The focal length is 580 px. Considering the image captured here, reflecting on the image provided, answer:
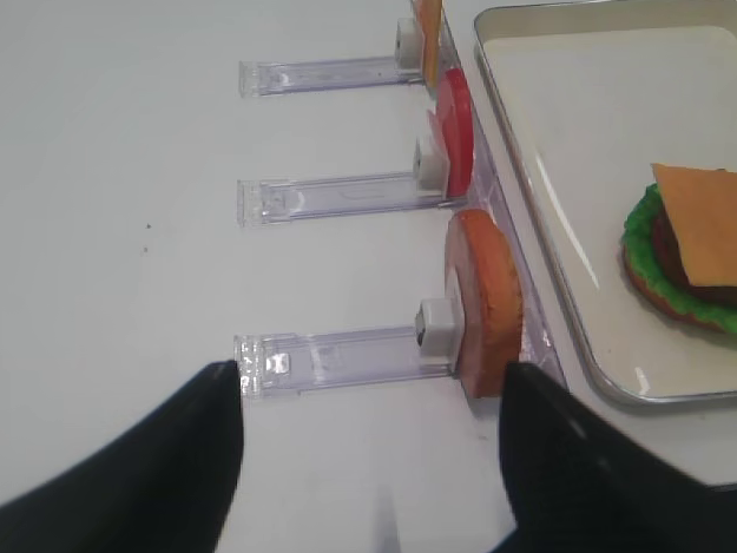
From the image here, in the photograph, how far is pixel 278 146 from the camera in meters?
0.44

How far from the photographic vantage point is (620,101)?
46.1 cm

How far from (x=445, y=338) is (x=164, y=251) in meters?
0.20

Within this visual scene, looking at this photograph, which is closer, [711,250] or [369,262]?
[711,250]

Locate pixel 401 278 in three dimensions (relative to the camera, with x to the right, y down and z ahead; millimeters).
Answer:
(21, 1, 373)

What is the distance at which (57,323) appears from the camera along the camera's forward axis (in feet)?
1.17

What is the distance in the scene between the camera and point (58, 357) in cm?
34.5

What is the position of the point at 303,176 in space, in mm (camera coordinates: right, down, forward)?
(-48, -74, 421)

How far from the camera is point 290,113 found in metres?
0.46

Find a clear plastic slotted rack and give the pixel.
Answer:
(343, 353)

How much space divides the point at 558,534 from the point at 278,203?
1.122 ft

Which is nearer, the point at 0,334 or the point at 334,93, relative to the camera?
the point at 0,334

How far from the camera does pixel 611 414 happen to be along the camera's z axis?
1.067 feet

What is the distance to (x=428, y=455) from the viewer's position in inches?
12.29

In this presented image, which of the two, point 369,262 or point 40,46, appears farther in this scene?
point 40,46

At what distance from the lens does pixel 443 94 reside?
37.2cm

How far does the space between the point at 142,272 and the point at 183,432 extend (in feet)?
1.02

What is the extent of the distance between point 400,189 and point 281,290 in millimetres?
116
